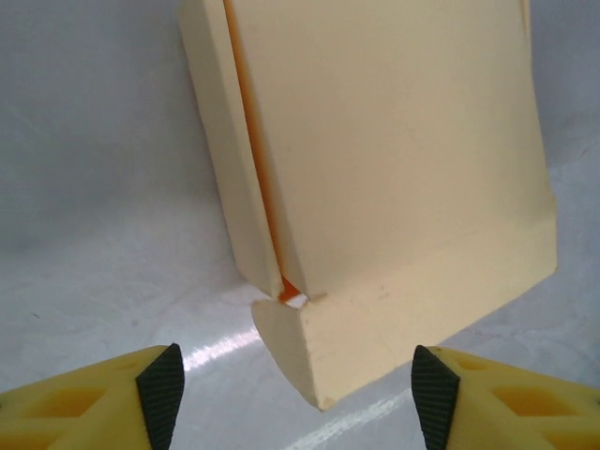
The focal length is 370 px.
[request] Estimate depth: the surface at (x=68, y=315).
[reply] approx. 13.4 cm
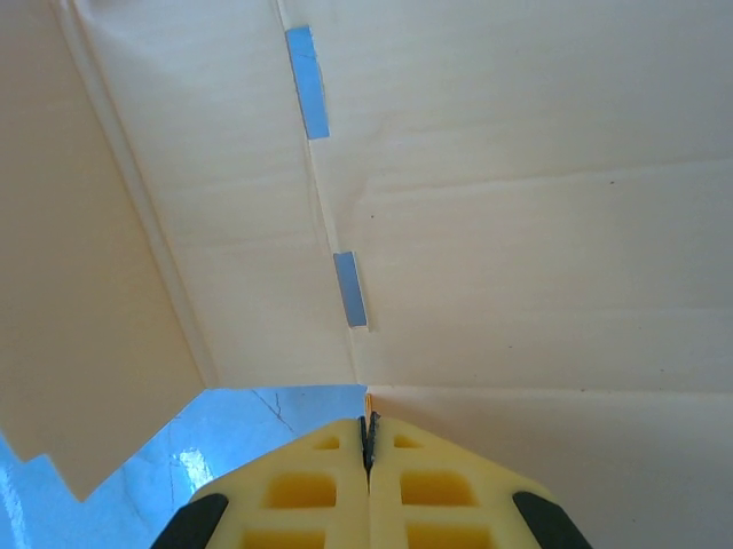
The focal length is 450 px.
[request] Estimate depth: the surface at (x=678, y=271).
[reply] approx. 8.4 cm
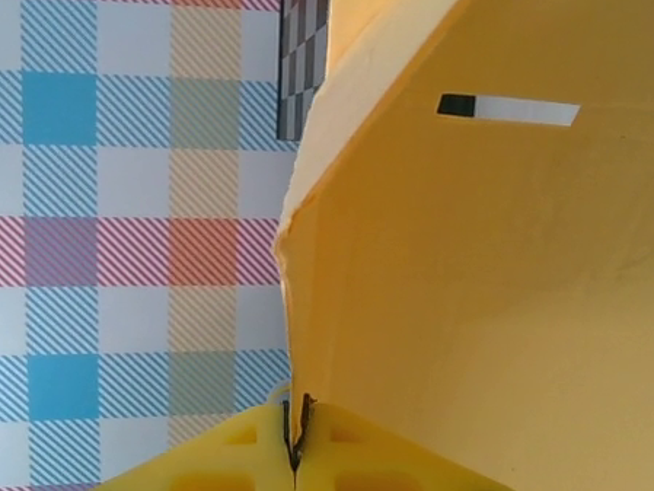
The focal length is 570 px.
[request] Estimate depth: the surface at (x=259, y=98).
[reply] approx. 71.4 cm
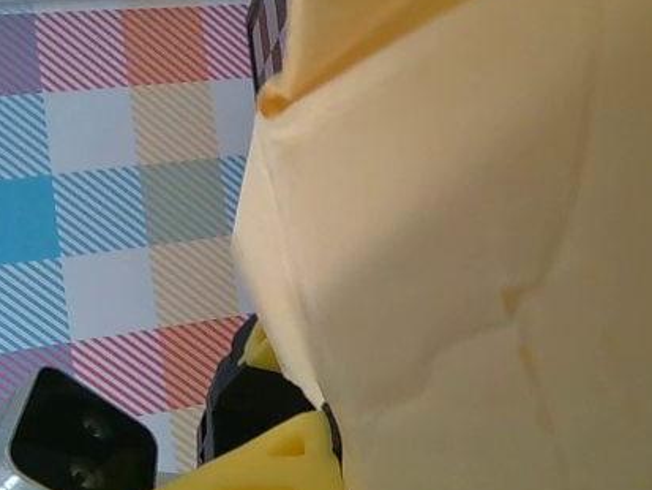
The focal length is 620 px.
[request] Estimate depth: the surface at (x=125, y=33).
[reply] approx. 66.7 cm
